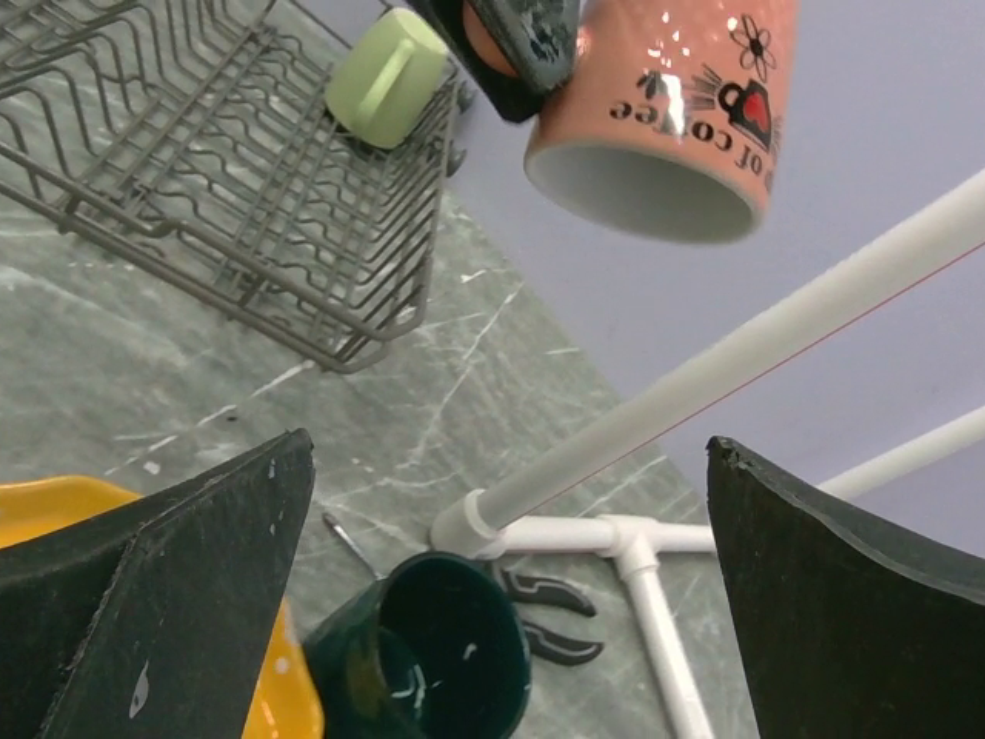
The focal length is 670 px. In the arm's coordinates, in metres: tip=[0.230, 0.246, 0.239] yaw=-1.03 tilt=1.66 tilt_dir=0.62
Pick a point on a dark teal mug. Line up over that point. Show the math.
Dark teal mug: at (444, 647)
Going straight down, the gripper lands at: (150, 730)
Offset right in the picture ≈ 0.116 m
Offset up in the picture ≈ 0.057 m
Picture right, in the arm's axes = (cos(yaw), sin(yaw)) = (cos(-1.03), sin(-1.03)) = (0.515, -0.857)
Picture up, in the arm's axes = (-sin(yaw), cos(yaw)) = (0.857, 0.515)
Move = offset right × picture right + offset up × picture up = 0.116 × (0.515, -0.857) + 0.057 × (0.857, 0.515) = (0.109, -0.070) m
Target = tip + move = (0.230, 0.246) + (0.109, -0.070) = (0.339, 0.176) m
Length of the move = √(0.109² + (-0.070)²) = 0.130 m
Lined up before moving (within 0.02 m)? 0.130 ≥ 0.02, so no
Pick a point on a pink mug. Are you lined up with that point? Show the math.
Pink mug: at (674, 108)
Going straight down, the gripper lands at: (150, 730)
Offset right in the picture ≈ -0.003 m
Offset up in the picture ≈ 0.063 m
Picture right, in the arm's axes = (cos(yaw), sin(yaw)) = (cos(-1.03), sin(-1.03)) = (0.515, -0.857)
Picture up, in the arm's axes = (-sin(yaw), cos(yaw)) = (0.857, 0.515)
Move = offset right × picture right + offset up × picture up = -0.003 × (0.515, -0.857) + 0.063 × (0.857, 0.515) = (0.052, 0.035) m
Target = tip + move = (0.230, 0.246) + (0.052, 0.035) = (0.282, 0.281) m
Length of the move = √(0.052² + 0.035²) = 0.063 m
Lined up (within 0.02 m)? 0.063 ≥ 0.02, so no
